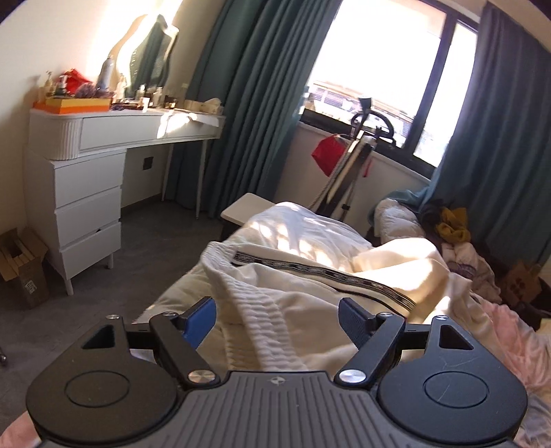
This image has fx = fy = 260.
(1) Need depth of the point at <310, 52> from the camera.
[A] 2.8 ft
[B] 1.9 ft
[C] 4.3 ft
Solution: C
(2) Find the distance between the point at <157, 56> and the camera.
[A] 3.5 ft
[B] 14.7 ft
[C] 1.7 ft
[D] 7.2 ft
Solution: A
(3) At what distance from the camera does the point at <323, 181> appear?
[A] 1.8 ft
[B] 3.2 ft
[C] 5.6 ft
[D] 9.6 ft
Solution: C
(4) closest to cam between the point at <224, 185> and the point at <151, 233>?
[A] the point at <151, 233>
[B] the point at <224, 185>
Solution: A
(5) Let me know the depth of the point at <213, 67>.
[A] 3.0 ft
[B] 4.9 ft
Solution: B
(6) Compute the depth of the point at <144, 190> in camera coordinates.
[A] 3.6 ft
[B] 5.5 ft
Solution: B
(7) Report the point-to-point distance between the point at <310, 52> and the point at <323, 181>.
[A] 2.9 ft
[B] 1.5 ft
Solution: A
